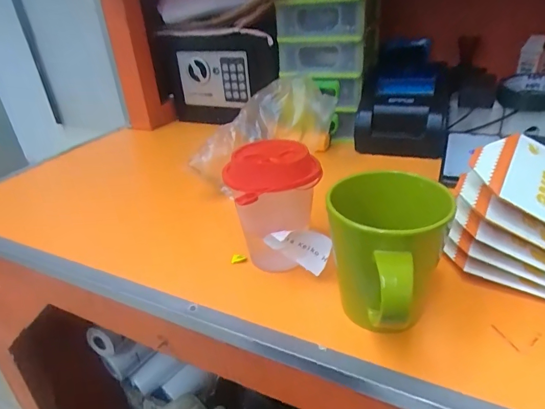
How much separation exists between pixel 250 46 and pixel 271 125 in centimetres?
23.8

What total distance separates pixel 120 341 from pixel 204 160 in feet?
1.605

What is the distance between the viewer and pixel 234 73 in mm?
725

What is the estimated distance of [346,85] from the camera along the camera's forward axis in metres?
0.624

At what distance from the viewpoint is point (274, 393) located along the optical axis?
0.349 meters

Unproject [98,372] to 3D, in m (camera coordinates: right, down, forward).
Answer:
(-0.352, 0.340, 0.814)

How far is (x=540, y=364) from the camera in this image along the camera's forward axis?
0.934 feet

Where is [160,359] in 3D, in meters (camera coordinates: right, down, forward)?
(-0.237, 0.329, 0.855)

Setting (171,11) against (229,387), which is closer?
(171,11)

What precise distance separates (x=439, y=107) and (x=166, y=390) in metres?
0.784

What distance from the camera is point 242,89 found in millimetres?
752

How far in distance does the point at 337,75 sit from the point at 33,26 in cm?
103.7

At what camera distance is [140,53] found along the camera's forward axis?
0.686 meters

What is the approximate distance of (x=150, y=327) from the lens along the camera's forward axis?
0.389 m

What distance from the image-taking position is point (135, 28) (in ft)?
2.041

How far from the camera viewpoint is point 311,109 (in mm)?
536

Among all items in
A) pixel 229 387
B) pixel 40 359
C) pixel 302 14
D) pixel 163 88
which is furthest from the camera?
pixel 163 88

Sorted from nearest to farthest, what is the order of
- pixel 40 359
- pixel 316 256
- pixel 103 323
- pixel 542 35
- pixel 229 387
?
pixel 316 256, pixel 103 323, pixel 542 35, pixel 40 359, pixel 229 387

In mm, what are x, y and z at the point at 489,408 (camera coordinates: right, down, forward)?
(139, 131, 258)

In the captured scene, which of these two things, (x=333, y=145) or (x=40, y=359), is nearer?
(x=333, y=145)

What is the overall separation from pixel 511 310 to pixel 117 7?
0.624 m

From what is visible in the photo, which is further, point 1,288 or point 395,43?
point 395,43
